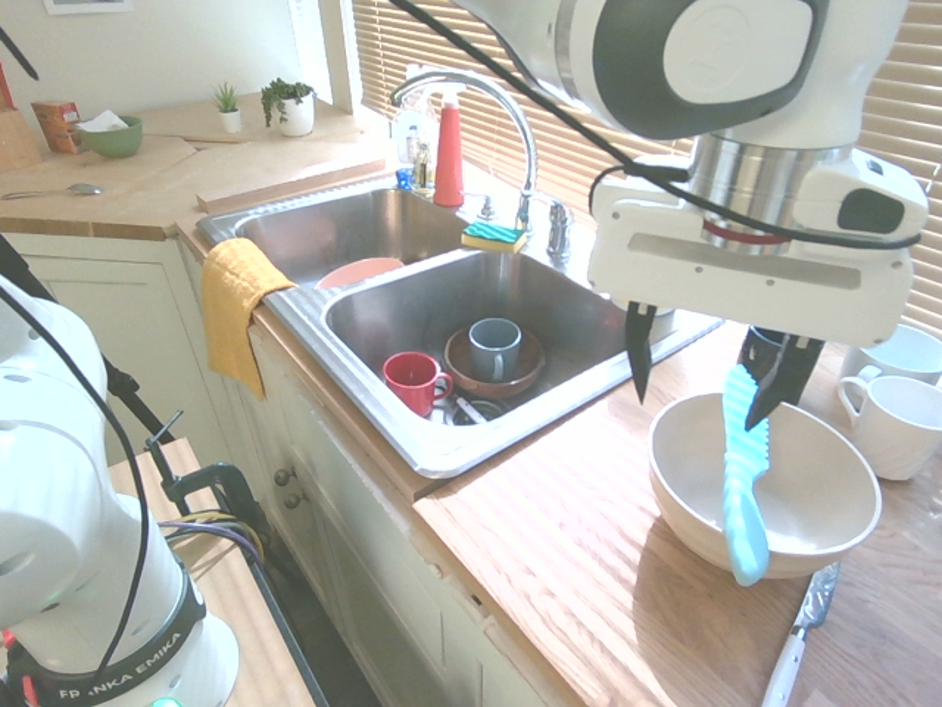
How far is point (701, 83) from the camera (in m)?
0.259
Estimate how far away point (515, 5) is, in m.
0.340
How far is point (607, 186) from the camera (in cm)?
39.7
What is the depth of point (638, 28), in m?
0.247
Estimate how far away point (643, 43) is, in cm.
24.9
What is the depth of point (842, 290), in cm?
35.1
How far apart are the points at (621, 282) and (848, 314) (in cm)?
14.0
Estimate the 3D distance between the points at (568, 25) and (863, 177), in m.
0.178
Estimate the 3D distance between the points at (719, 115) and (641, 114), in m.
0.036
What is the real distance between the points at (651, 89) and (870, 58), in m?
0.119
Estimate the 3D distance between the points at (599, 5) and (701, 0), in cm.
4.2
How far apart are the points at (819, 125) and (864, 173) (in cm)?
4.3
